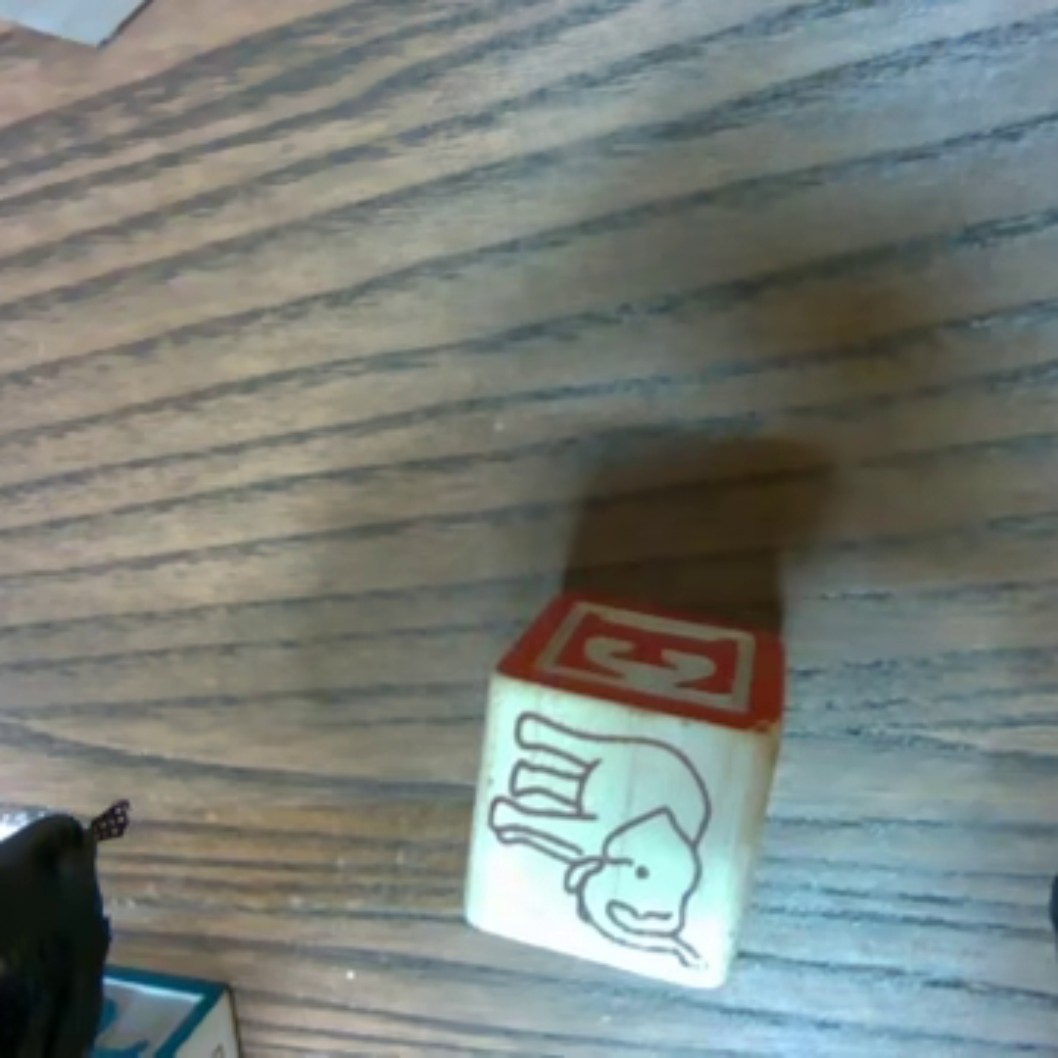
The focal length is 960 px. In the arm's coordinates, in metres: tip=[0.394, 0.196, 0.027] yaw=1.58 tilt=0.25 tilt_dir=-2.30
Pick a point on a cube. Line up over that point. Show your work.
Cube: pixel (633, 695)
Where the gripper would land: (607, 853)
Gap right in the image ≈ 0.002 m
Gap up in the image ≈ 0.016 m
Image right, in the arm's axes = (cos(yaw), sin(yaw)) = (cos(1.58), sin(1.58)) = (-0.009, 1.000)
Image up, in the arm's axes = (-sin(yaw), cos(yaw)) = (-1.000, -0.009)
Move = gap right * image right + gap up * image up = 0.002 * (-0.009, 1.000) + 0.016 * (-1.000, -0.009) = (-0.016, 0.002) m
New position = tip + move = (0.394, 0.196) + (-0.016, 0.002) = (0.378, 0.198) m
Distance to move = sqrt((-0.016)^2 + 0.002^2) = 0.016 m
Lined up before the move (within 0.02 m)? 0.016 < 0.02, so yes
